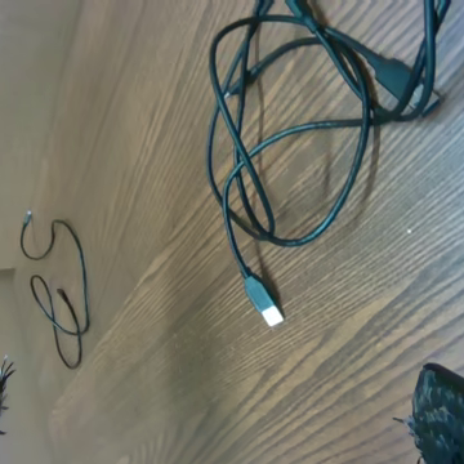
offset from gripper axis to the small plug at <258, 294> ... 3.3 cm to the right and 10.5 cm down
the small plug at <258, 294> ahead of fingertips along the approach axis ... 19.6 cm
